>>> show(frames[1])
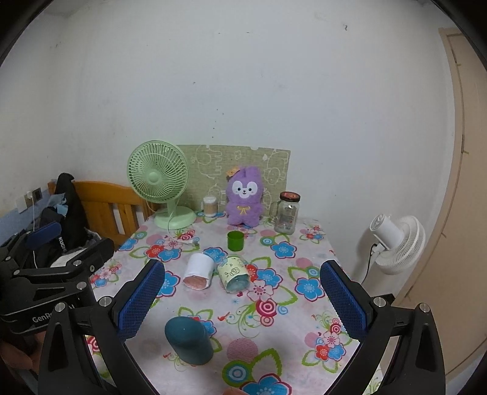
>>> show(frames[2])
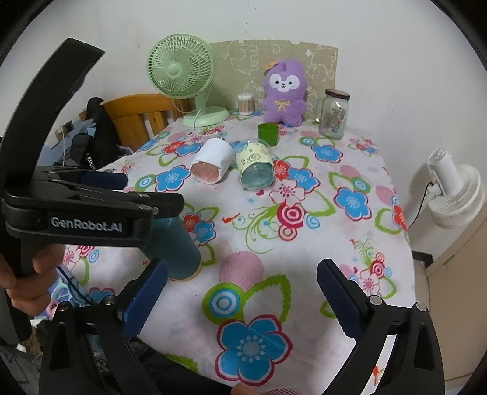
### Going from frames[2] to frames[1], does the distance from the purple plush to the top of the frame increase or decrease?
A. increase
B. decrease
A

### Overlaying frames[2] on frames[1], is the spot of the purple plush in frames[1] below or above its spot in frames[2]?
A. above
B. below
B

